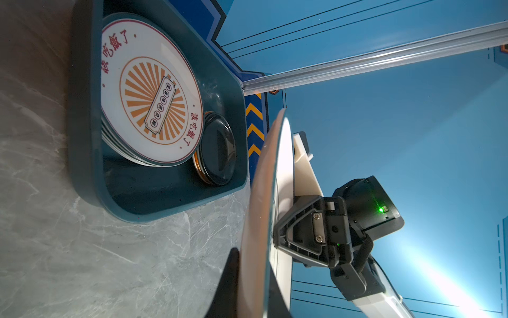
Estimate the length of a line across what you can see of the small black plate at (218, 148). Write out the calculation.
True size ≈ 14.5 cm
Edges: (208, 183), (226, 121)
Size in pixels = √((226 − 208)² + (183 − 121)²) = 65 px
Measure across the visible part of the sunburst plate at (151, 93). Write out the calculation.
True size ≈ 17.8 cm
Edges: (152, 26), (152, 166)
Size in pixels = 166 − 26 = 140 px
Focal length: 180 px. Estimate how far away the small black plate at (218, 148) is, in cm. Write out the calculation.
Depth = focal length × true size / size in pixels = 180 × 14.5 / 65 = 40.2 cm
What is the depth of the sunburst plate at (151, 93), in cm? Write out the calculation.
Depth = focal length × true size / size in pixels = 180 × 17.8 / 140 = 22.9 cm
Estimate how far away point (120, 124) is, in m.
0.201
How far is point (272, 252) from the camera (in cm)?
15.4
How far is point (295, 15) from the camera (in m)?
0.399
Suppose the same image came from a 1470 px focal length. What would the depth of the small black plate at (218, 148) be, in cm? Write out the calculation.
Depth = focal length × true size / size in pixels = 1470 × 14.5 / 65 = 327.9 cm
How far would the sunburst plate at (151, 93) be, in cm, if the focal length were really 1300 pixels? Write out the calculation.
Depth = focal length × true size / size in pixels = 1300 × 17.8 / 140 = 165.3 cm
